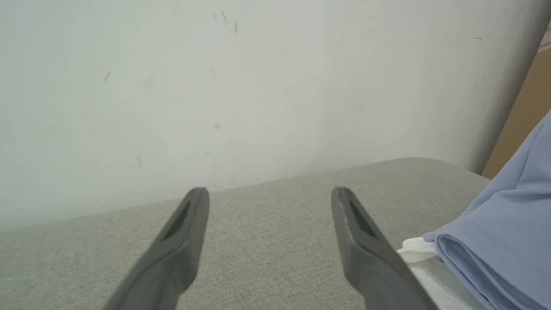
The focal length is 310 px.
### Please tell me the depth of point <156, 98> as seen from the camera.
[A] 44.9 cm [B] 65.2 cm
A

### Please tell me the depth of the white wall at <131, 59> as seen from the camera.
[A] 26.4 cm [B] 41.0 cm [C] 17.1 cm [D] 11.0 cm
B

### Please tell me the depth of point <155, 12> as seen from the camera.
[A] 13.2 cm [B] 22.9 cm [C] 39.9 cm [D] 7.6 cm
C

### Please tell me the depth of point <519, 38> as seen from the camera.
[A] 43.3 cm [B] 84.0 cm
B

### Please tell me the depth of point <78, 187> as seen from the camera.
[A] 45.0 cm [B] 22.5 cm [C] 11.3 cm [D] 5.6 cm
A

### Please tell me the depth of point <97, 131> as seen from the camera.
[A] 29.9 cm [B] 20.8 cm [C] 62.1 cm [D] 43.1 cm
D

